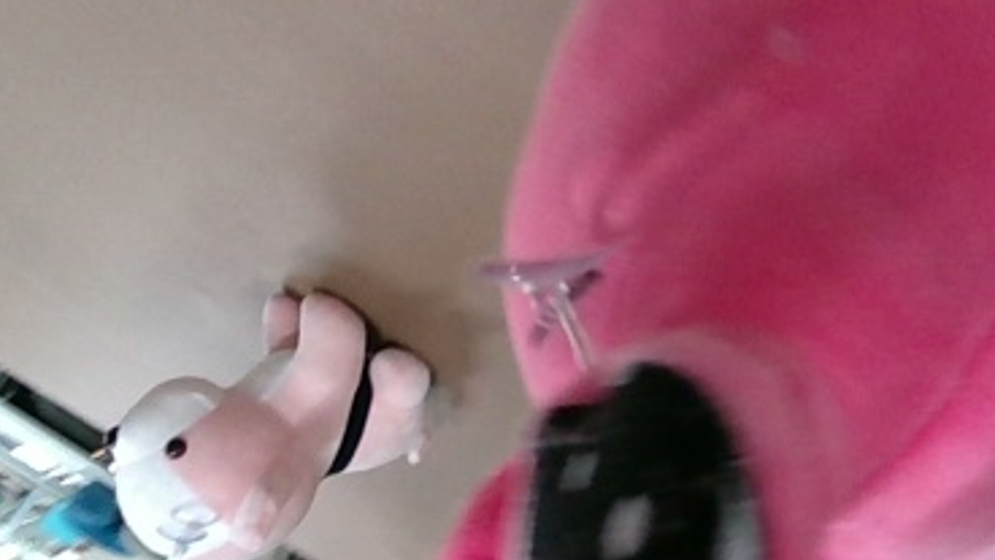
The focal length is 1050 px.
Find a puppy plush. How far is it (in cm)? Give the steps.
Pixel: (260, 436)
Edge pixels: (139, 535), (391, 343)
Size in the image = √((391 - 139)² + (535 - 343)²) = 317 px
Actual size ≈ 18.0 cm
Depth = focal length × actual size / size in the image = 1050 × 18.0 / 317 = 59.6 cm
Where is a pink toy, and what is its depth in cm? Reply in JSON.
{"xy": [977, 217], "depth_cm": 14.5}
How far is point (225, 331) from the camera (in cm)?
81.3
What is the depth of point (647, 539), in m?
0.13
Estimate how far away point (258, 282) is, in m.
0.67
